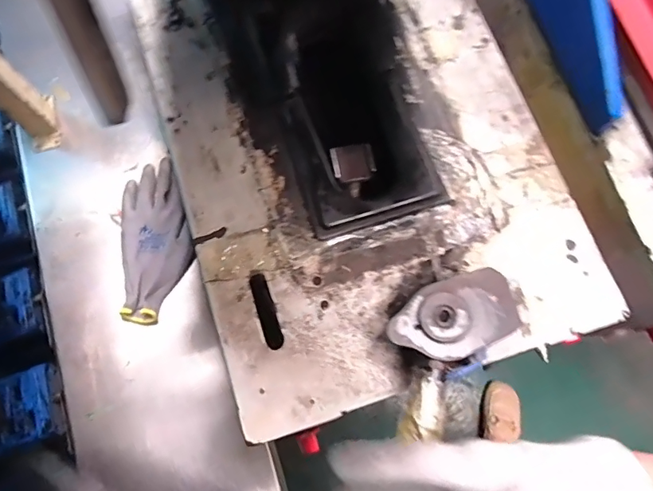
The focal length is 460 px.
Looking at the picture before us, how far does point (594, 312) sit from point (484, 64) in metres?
0.31

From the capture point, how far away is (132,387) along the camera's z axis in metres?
0.57

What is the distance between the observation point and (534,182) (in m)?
0.50

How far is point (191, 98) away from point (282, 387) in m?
0.33

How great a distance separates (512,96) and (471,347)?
0.31 metres

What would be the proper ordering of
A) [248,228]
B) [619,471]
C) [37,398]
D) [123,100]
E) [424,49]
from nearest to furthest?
[619,471]
[248,228]
[424,49]
[37,398]
[123,100]

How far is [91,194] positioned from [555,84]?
0.63 meters

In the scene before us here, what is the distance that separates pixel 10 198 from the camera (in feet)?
2.25

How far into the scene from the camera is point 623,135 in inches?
20.36

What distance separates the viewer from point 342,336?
45.4cm

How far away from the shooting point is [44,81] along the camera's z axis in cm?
70.4

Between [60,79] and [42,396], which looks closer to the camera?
[42,396]

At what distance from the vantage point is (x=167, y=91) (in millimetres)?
524

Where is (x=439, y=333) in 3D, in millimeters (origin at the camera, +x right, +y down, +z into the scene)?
(95, 74, 387)

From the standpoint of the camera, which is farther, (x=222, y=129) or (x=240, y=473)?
(x=240, y=473)

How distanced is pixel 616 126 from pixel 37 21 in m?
0.83

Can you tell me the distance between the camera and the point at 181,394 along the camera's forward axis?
22.92 inches

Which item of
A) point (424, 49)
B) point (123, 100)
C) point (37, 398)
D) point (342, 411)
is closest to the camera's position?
point (342, 411)

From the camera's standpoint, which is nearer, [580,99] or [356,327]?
[356,327]

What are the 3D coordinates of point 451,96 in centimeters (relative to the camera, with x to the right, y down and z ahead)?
(14.4, -17.1, 53.1)

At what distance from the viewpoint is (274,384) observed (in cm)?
44.3

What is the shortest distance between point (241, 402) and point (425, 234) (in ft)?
0.82

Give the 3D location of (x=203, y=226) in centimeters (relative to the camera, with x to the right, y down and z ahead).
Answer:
(-12.9, -2.0, 48.5)
